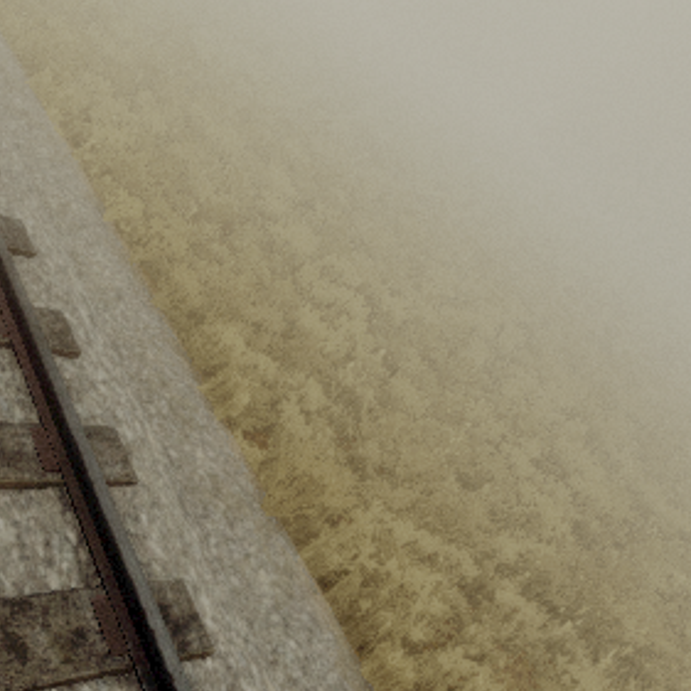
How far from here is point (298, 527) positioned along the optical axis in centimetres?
654

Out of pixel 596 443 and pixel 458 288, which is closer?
pixel 596 443

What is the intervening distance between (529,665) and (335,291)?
15.3 ft

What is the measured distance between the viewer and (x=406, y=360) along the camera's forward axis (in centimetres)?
1099

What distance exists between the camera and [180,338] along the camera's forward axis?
762 centimetres

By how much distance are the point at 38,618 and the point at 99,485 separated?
820mm

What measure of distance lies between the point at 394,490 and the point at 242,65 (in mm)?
15007

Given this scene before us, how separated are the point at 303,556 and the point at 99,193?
475 cm

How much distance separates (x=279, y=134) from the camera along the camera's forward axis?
52.0 ft

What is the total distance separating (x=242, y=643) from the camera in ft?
14.9

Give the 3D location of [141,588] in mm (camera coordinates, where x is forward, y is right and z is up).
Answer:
(3905, -1036, -1207)

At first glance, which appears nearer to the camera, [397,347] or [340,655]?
[340,655]

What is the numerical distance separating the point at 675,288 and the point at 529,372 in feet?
113

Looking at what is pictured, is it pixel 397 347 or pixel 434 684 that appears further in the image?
pixel 397 347

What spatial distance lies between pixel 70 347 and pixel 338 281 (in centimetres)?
645

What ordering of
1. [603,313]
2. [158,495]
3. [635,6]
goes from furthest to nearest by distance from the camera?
[635,6]
[603,313]
[158,495]

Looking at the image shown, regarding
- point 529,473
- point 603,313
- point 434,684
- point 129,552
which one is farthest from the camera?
point 603,313

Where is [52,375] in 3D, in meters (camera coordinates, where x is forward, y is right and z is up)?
(4.57, -1.79, -0.18)

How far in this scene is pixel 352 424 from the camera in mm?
8750

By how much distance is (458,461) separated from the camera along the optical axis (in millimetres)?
9341
